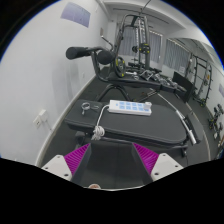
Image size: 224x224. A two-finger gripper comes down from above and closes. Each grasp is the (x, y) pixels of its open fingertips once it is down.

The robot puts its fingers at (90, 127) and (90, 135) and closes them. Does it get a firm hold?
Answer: No

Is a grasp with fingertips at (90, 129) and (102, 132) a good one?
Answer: No

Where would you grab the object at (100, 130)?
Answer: [[91, 133], [106, 129]]

